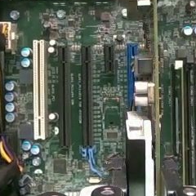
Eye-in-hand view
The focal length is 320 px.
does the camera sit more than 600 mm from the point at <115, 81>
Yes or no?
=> No
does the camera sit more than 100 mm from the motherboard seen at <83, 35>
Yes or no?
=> Yes
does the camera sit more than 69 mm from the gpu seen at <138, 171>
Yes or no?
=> Yes
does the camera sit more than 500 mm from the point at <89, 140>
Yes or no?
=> No
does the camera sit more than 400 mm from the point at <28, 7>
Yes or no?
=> No
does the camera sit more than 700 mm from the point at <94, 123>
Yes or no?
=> No
